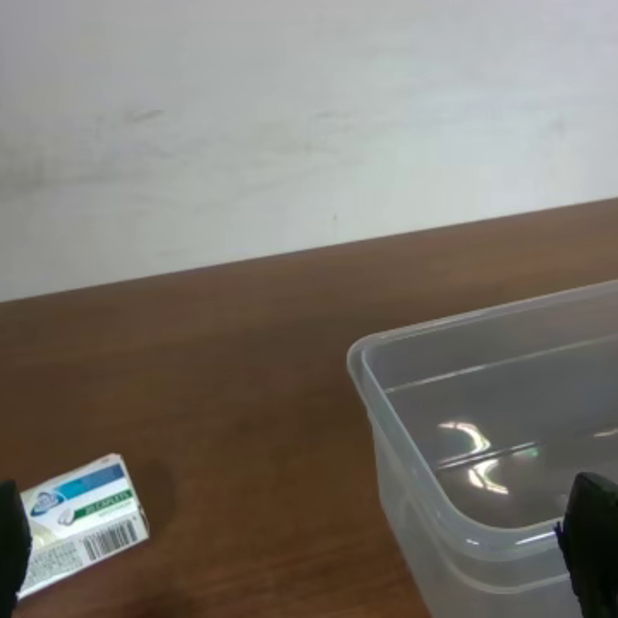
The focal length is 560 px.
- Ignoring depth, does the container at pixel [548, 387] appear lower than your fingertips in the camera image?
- No.
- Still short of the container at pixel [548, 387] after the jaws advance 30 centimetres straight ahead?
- no
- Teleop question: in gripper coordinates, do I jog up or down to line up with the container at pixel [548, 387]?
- The gripper should go down.
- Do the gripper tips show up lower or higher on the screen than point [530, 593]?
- The gripper tips are higher in the shot.
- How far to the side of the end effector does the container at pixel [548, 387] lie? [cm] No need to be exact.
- Estimate: 14 centimetres right.
